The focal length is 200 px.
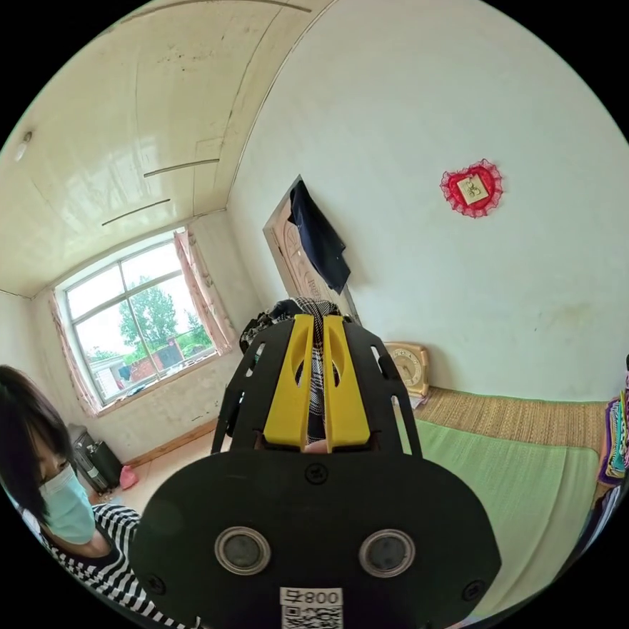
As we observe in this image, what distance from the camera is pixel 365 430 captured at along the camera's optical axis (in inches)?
2.34

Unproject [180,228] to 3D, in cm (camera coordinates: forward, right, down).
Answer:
(350.0, -286.2, -185.6)

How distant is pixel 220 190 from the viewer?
317.6 cm

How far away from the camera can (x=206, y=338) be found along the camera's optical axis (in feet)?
12.73

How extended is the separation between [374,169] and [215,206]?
3.71 meters

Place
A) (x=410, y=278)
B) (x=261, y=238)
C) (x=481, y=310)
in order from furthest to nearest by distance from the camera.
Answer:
(x=261, y=238) → (x=410, y=278) → (x=481, y=310)

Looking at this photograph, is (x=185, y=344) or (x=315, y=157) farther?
(x=185, y=344)

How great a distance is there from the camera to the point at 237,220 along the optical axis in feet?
11.77

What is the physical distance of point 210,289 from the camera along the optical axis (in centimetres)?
374.0

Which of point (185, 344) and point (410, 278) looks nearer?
point (410, 278)

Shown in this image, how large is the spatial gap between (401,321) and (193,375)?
395.7cm

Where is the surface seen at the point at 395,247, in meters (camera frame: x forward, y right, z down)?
(1.405, 0.615, -0.516)

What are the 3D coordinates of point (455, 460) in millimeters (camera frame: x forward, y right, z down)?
(865, 901, 925)

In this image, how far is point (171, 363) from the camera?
352.0cm

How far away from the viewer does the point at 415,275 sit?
4.472 ft

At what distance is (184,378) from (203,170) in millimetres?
3830

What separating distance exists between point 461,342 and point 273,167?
8.919 ft

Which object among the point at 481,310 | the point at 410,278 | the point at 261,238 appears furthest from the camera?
the point at 261,238

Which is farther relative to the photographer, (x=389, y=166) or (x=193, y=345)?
(x=193, y=345)

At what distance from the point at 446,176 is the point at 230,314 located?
4.06 metres

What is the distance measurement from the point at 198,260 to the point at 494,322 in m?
4.59

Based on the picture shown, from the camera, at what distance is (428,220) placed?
110.5 cm

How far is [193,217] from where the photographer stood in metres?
3.57
